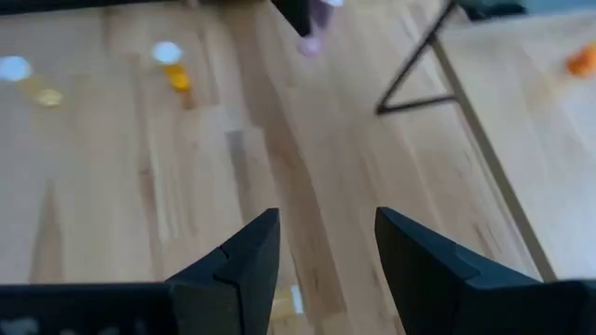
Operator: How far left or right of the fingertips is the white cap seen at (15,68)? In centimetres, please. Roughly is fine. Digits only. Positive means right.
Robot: -30
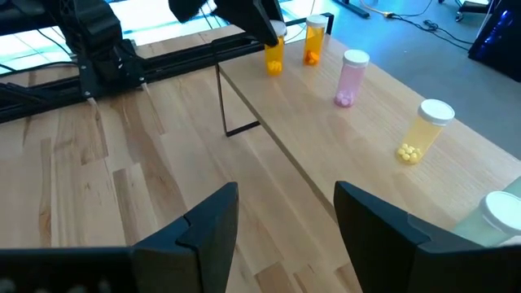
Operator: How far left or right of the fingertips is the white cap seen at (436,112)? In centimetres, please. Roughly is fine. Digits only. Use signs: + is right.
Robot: 13
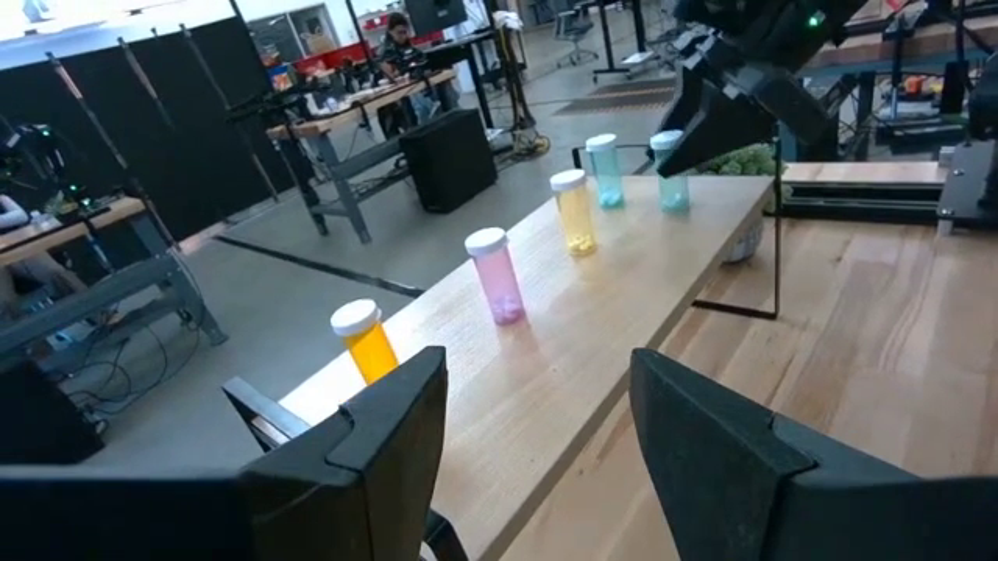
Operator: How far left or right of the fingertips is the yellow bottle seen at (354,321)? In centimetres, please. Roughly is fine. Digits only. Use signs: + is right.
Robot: -9
